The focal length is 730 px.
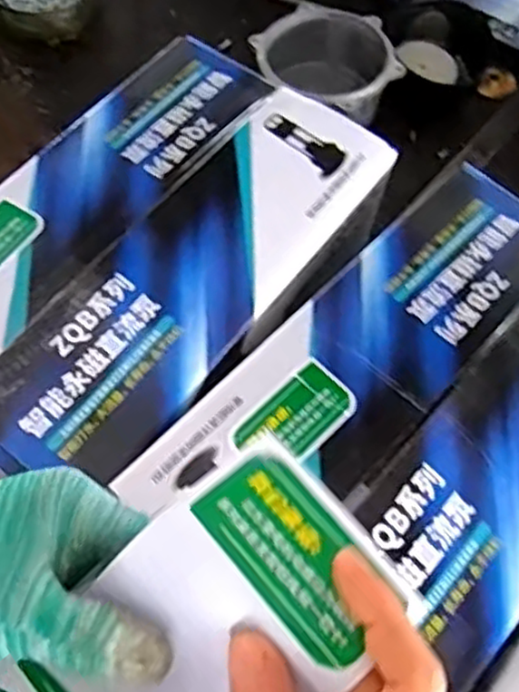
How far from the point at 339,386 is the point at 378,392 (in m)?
0.027

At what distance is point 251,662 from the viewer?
0.894ft

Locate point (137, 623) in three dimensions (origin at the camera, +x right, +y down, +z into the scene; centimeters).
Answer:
(-4.8, 10.8, 28.7)

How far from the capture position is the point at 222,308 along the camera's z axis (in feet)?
1.770

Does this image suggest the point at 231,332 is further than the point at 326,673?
Yes

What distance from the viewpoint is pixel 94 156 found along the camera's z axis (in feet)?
1.948

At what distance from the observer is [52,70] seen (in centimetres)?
87.3

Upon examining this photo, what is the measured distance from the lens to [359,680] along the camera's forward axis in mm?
272

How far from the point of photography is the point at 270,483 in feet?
0.998

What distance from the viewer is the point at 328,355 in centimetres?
52.6

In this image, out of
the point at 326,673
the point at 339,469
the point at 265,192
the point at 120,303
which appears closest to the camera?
the point at 326,673

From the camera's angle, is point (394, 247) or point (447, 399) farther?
point (394, 247)

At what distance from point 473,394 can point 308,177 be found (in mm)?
219

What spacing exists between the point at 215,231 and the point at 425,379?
0.630ft

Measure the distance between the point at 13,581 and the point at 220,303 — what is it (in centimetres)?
29.4

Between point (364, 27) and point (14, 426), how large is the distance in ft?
2.078

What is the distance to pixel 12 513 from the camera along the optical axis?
0.974 ft

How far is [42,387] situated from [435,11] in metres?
0.700

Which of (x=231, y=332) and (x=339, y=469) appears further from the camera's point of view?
(x=231, y=332)

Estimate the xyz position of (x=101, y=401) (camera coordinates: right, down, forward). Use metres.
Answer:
(-0.110, 0.038, 0.498)

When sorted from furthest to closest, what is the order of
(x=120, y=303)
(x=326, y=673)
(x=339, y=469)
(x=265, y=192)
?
(x=265, y=192)
(x=120, y=303)
(x=339, y=469)
(x=326, y=673)

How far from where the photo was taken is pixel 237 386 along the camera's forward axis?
51.2 cm

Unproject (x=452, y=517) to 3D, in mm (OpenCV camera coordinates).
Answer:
(122, 109, 477)
